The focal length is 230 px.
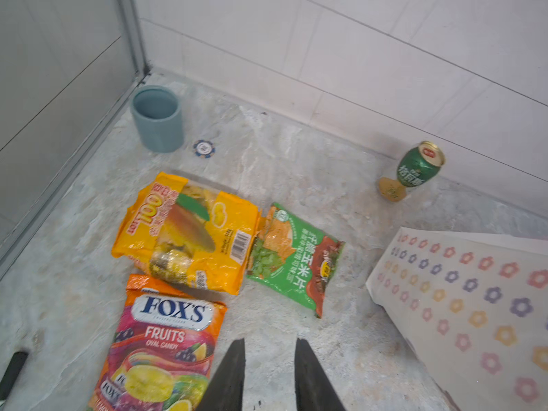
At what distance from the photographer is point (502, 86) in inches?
17.58

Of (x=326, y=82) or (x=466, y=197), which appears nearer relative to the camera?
(x=326, y=82)

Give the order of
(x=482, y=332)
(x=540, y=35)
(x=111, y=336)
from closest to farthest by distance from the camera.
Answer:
(x=482, y=332), (x=111, y=336), (x=540, y=35)

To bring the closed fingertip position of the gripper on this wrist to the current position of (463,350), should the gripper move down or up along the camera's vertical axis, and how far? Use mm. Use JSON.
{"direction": "down", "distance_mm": 63}

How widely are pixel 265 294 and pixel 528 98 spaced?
59.4 cm

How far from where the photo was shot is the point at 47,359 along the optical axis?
0.26 m

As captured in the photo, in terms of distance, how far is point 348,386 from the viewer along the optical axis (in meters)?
0.32

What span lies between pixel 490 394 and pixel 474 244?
12.7 centimetres

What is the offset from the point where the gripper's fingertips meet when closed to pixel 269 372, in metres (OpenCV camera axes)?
(-0.004, 0.158, 0.211)

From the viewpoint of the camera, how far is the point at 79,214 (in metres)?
0.34

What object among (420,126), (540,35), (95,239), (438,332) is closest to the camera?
(438,332)

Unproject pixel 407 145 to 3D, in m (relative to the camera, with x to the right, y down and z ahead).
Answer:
(0.328, -0.136, 0.580)

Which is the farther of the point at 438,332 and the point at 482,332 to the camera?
the point at 438,332

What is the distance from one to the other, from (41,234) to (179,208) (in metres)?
0.20

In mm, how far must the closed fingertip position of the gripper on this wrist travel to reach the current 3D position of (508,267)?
230

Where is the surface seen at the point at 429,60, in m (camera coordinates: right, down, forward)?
(0.280, -0.244, 0.436)

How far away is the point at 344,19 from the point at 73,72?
0.44 metres

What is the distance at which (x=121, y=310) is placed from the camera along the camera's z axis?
0.30m

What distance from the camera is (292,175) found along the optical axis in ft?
1.55

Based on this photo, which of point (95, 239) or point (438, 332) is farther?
point (95, 239)

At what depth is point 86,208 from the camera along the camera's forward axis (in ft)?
1.14

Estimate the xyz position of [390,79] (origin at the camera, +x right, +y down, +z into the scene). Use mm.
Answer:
(231, -232, 474)

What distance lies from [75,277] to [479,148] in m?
0.81

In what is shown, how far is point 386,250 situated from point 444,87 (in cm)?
32.4

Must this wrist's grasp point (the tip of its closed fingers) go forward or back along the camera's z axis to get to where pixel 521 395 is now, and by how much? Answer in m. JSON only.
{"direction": "forward", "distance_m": 0.059}

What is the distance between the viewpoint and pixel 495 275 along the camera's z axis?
0.20 metres

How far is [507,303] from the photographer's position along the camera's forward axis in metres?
0.18
